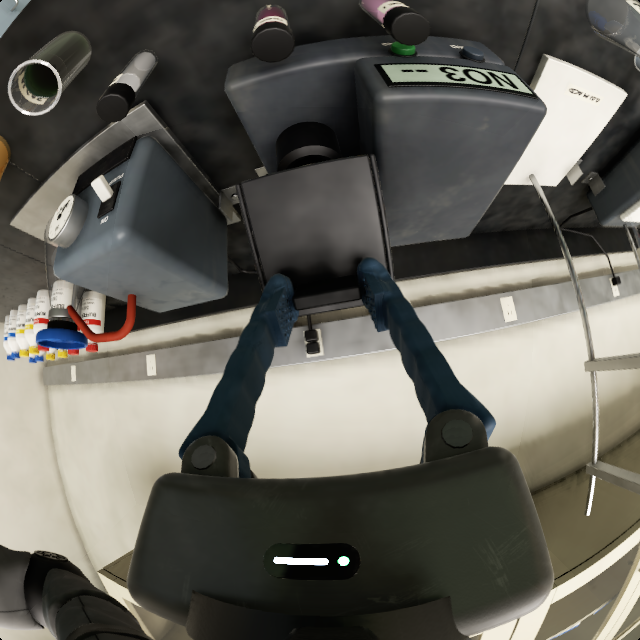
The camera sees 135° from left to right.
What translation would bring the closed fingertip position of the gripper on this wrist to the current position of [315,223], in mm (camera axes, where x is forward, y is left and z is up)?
(-7, 7, 42)

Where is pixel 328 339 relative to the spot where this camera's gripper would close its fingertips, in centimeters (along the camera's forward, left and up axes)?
(39.1, -1.3, -6.1)

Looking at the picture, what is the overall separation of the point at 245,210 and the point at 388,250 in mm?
99

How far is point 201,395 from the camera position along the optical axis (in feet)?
2.053

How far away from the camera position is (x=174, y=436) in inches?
24.33

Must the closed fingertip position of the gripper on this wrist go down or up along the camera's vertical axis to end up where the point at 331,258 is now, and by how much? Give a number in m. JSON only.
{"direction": "up", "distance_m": 0.021}

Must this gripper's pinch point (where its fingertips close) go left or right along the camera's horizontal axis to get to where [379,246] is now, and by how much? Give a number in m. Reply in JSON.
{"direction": "right", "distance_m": 0.035}

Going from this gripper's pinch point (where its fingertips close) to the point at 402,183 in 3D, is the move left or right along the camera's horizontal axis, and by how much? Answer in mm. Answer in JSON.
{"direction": "right", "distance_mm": 66}

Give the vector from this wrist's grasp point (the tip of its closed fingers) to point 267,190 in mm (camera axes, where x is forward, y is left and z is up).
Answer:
(-15, 39, 64)

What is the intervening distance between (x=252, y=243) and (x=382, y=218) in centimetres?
8.8

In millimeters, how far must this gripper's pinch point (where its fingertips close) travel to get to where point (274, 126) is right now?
157

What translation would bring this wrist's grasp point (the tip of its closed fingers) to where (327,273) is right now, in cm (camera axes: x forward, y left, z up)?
(0.7, -0.1, 1.1)

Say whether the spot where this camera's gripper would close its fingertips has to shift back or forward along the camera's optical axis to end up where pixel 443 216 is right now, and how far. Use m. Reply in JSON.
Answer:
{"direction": "forward", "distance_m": 0.086}

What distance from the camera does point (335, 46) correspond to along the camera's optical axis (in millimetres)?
135

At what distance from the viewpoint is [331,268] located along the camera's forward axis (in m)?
0.181

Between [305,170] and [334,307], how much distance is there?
0.096 meters

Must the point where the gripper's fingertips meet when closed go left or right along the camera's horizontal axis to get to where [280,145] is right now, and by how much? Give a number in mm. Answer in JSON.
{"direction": "left", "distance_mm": 39}

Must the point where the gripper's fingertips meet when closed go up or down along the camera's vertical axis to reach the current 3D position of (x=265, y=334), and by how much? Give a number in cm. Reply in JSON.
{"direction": "down", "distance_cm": 2.8}

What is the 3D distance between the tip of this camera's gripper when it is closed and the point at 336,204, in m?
0.056

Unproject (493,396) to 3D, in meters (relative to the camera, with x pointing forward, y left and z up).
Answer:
(0.517, -0.396, -0.175)
